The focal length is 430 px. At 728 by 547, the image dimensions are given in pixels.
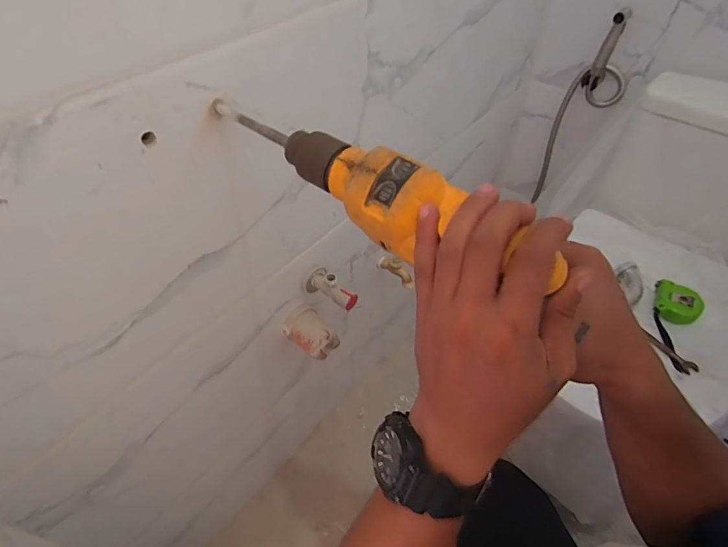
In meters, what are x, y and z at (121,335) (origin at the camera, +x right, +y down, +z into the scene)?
(-0.254, 0.065, 0.447)

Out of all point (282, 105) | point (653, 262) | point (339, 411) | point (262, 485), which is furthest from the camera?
point (339, 411)

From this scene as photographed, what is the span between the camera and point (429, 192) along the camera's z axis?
0.282 m

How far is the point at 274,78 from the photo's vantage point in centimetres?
43.5

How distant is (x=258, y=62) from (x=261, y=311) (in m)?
0.330

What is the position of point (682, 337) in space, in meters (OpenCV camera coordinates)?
(0.499, 0.100, 0.668)

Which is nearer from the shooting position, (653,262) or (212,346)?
(212,346)

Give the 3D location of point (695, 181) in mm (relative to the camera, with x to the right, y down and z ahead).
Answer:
(584, -163, 754)

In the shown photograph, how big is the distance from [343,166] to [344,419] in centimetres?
80.7

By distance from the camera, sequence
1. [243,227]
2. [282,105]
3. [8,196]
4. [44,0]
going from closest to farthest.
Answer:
1. [44,0]
2. [8,196]
3. [282,105]
4. [243,227]

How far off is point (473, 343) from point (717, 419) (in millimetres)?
602

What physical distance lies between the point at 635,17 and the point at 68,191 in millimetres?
957

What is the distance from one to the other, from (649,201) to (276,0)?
74.6cm

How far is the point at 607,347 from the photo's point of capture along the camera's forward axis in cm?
27.1

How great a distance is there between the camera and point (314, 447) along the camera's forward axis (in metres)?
0.944

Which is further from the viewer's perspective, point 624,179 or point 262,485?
point 262,485

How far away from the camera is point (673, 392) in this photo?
1.028 feet

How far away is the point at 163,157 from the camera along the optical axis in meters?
0.385

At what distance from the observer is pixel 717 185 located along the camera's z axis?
0.736 metres

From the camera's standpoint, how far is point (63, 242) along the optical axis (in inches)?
13.88

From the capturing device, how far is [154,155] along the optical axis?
0.377 metres

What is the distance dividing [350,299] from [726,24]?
0.789 m

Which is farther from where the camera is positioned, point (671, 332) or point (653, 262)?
point (653, 262)
